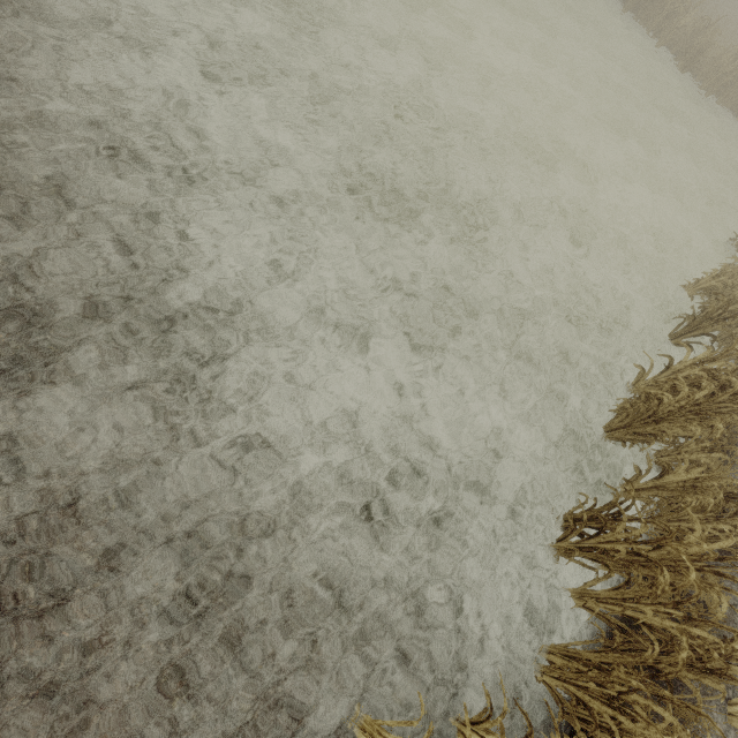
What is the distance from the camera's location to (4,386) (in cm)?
315

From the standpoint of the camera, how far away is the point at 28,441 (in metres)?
3.08

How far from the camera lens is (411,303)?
5.45m

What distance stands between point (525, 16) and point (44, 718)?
20151mm

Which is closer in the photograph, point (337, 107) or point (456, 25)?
point (337, 107)

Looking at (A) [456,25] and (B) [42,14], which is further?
(A) [456,25]

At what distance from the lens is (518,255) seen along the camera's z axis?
709cm

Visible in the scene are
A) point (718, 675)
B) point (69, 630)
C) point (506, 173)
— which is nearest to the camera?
point (69, 630)

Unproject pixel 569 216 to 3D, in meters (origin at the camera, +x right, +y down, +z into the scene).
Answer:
(4.65, -3.55, 8.57)

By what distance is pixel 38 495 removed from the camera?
9.76 ft

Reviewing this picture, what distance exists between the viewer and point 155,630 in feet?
9.64

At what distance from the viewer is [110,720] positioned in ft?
8.70

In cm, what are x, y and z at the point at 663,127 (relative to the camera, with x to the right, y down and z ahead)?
(1156, -948, 1448)

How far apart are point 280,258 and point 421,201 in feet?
10.2

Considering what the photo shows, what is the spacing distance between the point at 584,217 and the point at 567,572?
7.95m

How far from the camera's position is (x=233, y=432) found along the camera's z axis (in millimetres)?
3760

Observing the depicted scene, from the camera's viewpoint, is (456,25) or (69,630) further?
(456,25)

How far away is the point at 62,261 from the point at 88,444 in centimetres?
192

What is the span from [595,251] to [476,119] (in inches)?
162

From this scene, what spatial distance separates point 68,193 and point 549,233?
8179 mm

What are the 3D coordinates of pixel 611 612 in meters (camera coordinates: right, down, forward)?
(2.40, 2.42, 3.65)

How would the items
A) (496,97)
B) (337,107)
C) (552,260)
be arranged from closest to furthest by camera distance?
(337,107)
(552,260)
(496,97)

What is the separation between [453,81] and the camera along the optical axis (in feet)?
29.1
